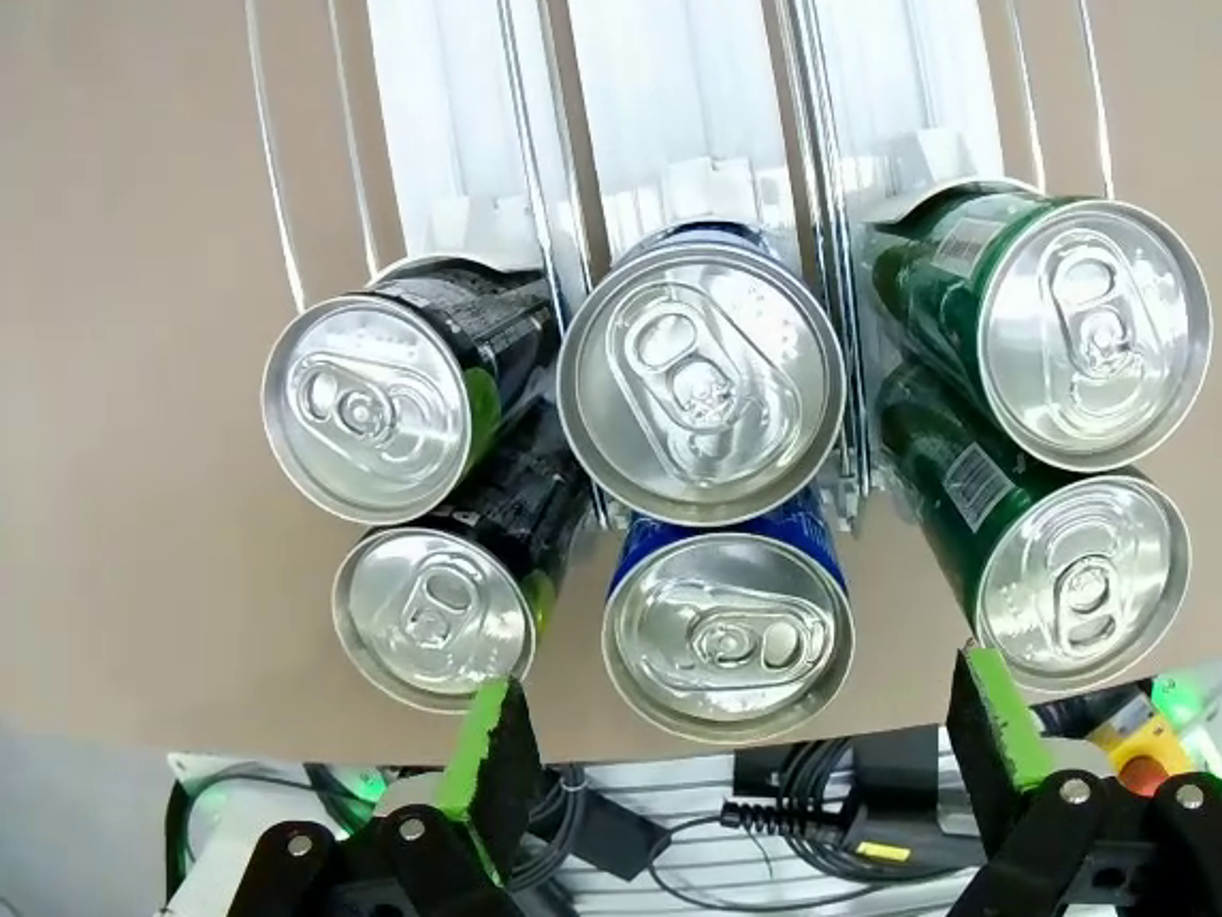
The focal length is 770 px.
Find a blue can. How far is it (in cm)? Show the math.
Location: (728, 630)
Edge pixels: (604, 644), (847, 605)
Span in the image = sqrt((847 - 604)^2 + (644 - 605)^2) = 246 px
True span ≈ 5.0 cm
Distance from the camera = focal length * true span / span in the image = 770 * 5.0 / 246 = 15.7 cm
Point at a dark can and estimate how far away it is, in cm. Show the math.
Location: (442, 600)
Edge pixels: (434, 509), (536, 638)
Span in the image = sqrt((536 - 434)^2 + (638 - 509)^2) = 164 px
True span ≈ 3.8 cm
Distance from the camera = focal length * true span / span in the image = 770 * 3.8 / 164 = 17.8 cm
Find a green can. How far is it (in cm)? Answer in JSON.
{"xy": [1063, 566], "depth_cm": 14.2}
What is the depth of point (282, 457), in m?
0.162
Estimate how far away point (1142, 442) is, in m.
0.133
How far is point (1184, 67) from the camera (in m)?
0.224
